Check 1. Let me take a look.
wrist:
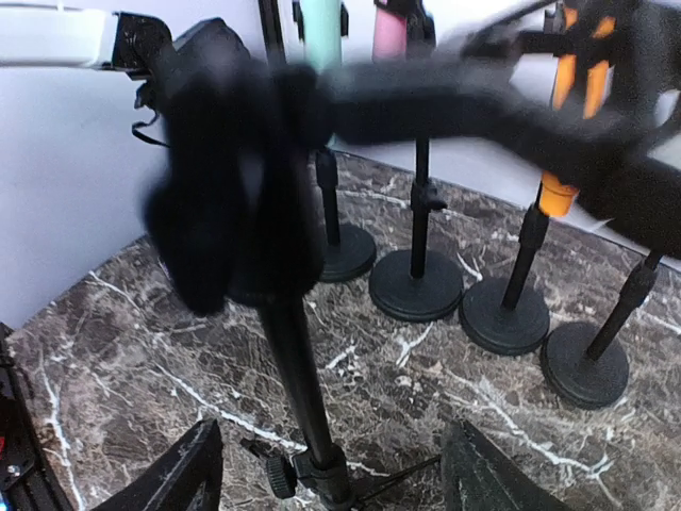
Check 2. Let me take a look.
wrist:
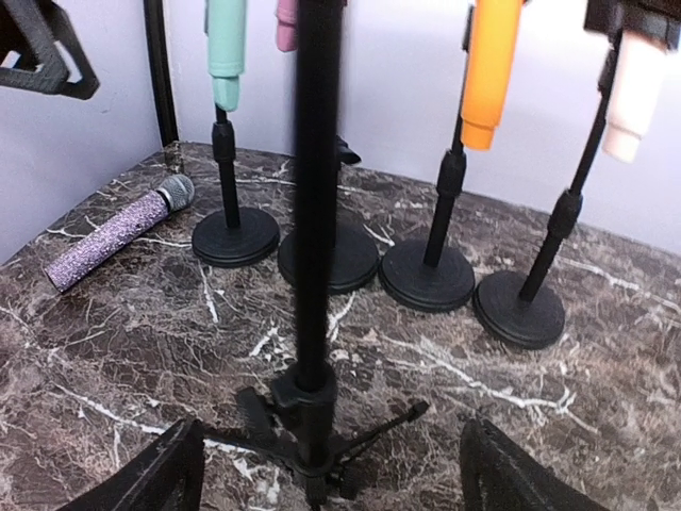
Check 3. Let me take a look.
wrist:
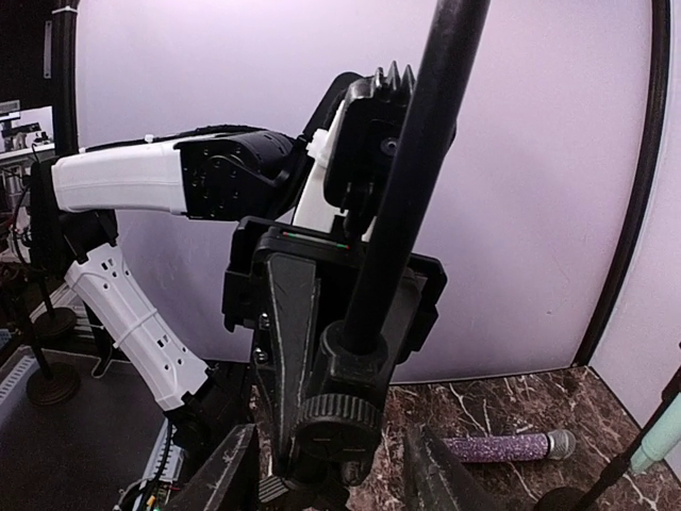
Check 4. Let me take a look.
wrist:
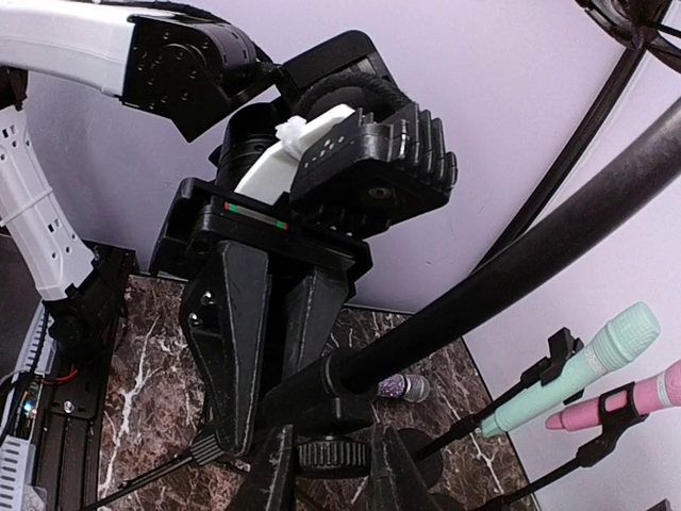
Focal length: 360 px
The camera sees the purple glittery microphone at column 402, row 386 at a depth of fifty-seven centimetres.
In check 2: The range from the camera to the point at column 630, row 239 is forty-nine centimetres.
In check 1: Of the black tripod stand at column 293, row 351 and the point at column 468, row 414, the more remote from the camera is the point at column 468, row 414.
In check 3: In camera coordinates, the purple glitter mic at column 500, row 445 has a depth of forty-four centimetres.
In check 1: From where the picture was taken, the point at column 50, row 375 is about thirty-six centimetres away.
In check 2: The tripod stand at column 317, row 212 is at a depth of seven centimetres.
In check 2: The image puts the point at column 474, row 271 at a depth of forty-one centimetres.
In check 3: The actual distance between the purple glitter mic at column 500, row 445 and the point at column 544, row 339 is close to thirty-two centimetres.
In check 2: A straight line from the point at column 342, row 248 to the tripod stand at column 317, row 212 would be thirty-three centimetres long.
